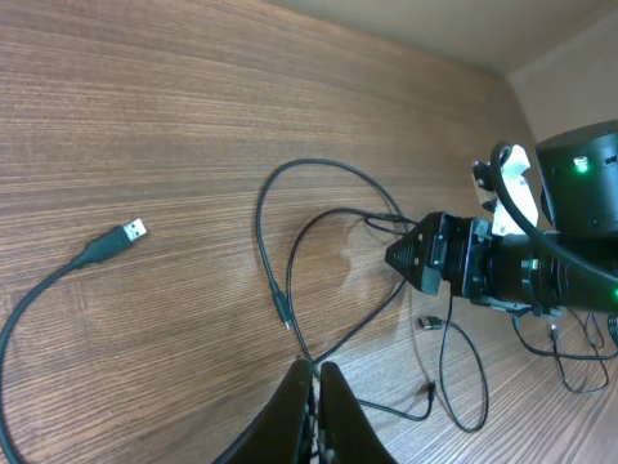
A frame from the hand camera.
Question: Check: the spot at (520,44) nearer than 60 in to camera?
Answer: Yes

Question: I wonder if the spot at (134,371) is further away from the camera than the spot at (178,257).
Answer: No

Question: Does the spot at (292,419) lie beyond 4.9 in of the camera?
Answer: No

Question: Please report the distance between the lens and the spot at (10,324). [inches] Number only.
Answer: 9.3

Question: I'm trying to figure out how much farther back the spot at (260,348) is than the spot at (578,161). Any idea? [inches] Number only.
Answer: 3.3

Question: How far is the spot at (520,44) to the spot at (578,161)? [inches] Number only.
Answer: 27.2

